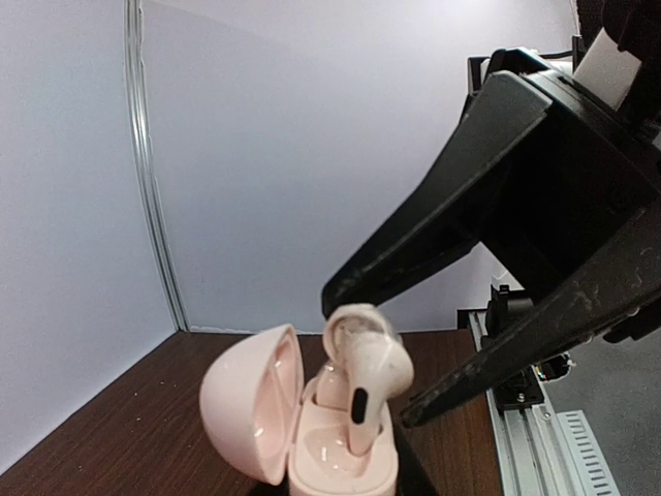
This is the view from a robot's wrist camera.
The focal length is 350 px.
Estimate the camera's range to the pale pink charging case seen at (331,455). [millimetres] Roughly is fine. Answer: About 59 mm.
Quick one: point (100,425) or point (264,296), which is farther out from the camera? Answer: Point (264,296).
Could you check which is nearer to the camera, point (517,441) or point (336,381)? Answer: Point (336,381).
